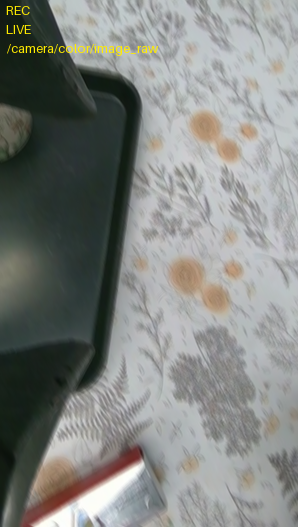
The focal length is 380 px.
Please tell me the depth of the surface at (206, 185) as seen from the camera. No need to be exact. ~44 cm
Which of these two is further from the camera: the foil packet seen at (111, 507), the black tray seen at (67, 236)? the black tray
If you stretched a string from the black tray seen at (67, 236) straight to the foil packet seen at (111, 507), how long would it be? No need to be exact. ~25 cm
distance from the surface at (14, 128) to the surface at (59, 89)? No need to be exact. ~27 cm
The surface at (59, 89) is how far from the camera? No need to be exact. ~11 cm
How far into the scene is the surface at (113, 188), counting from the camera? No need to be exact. ~41 cm
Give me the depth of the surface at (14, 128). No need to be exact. ~35 cm
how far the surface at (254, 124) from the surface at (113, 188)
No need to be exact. ~20 cm
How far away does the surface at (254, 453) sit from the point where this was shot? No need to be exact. ~41 cm
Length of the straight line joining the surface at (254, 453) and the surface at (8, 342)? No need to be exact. ~28 cm
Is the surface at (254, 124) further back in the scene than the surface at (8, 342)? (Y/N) Y
